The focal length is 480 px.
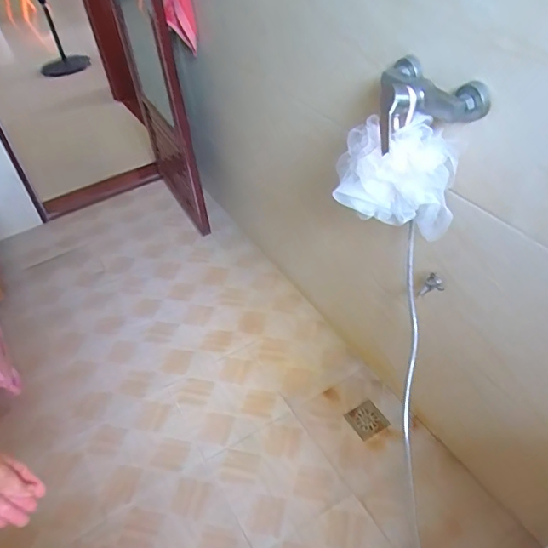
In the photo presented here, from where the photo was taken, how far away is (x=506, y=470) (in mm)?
1169

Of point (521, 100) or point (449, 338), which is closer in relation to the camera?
point (521, 100)

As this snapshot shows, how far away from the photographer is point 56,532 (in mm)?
1297

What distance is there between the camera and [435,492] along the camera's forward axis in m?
1.32

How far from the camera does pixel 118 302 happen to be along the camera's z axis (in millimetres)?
1880

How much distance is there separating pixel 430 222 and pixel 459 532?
862 millimetres

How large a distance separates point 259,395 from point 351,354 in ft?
1.13

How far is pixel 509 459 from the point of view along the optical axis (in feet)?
3.79

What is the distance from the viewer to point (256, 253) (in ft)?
6.56

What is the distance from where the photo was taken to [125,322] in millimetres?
1810

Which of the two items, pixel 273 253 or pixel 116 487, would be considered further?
pixel 273 253

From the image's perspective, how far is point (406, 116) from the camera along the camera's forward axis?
828mm

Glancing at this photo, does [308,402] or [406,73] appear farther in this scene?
[308,402]

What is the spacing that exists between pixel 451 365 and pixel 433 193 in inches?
20.91

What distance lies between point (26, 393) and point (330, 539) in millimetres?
1090

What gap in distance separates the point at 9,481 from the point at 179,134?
1.72m

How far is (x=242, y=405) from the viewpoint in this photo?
152.8 cm

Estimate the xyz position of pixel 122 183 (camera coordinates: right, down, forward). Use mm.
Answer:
(-781, -466, 2464)

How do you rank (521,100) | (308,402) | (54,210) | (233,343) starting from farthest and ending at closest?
1. (54,210)
2. (233,343)
3. (308,402)
4. (521,100)

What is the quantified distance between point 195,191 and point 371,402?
1.14 meters

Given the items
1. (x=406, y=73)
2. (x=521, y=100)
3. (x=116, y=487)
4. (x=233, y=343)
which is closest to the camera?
(x=521, y=100)

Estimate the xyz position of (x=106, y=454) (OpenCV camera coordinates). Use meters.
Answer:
(-0.504, 0.545, 1.445)

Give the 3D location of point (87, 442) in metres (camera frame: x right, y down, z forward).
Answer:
(-0.579, 0.524, 1.487)
